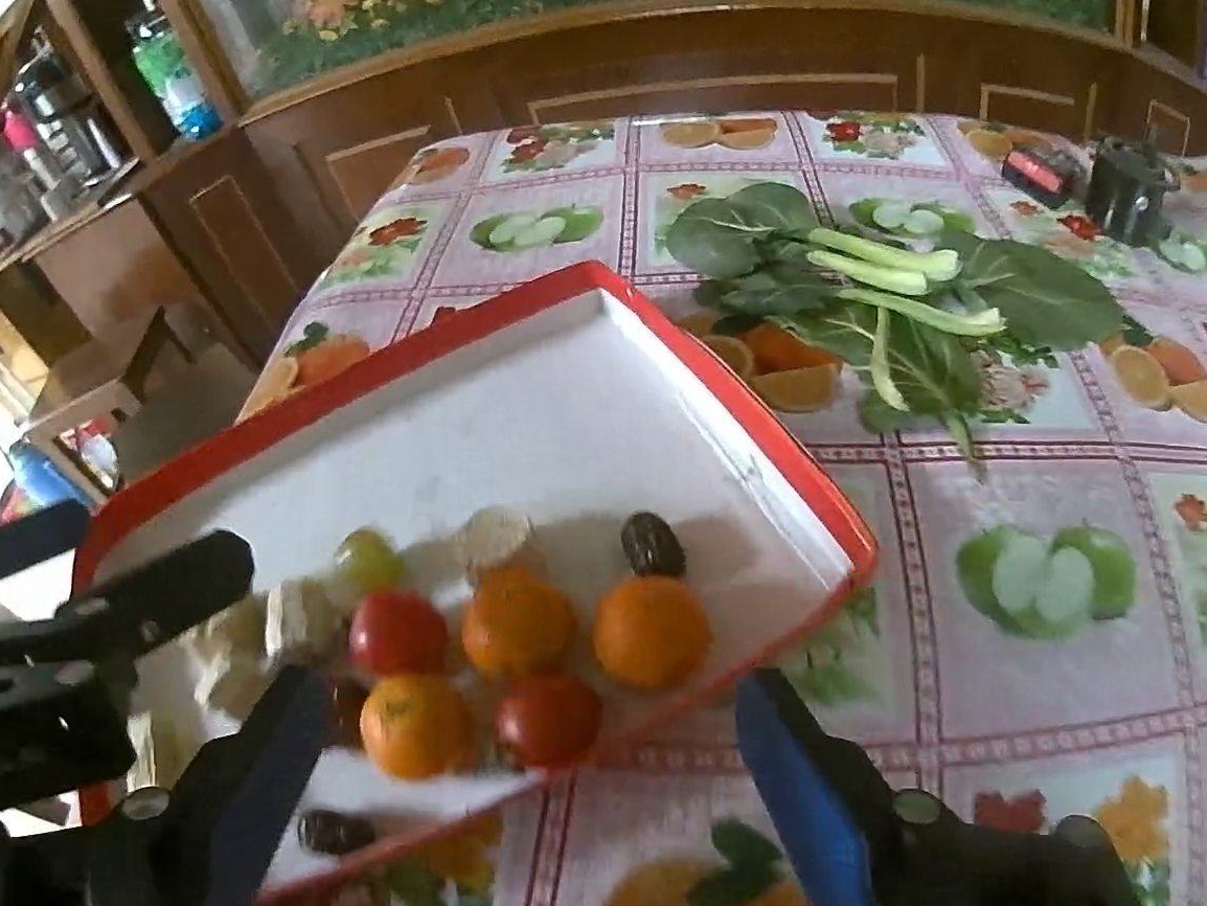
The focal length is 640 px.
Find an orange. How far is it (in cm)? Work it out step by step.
Location: (647, 625)
Opposite edges: (593, 632), (710, 632)
Size in the image = 710 - 593 = 117 px
Physical size ≈ 3.5 cm
Depth = focal length * physical size / size in the image = 640 * 3.5 / 117 = 19.1 cm
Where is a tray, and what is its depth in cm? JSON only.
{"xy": [561, 403], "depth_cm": 28.2}
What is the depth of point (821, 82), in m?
0.854
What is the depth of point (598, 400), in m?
0.279
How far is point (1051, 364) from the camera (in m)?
0.228
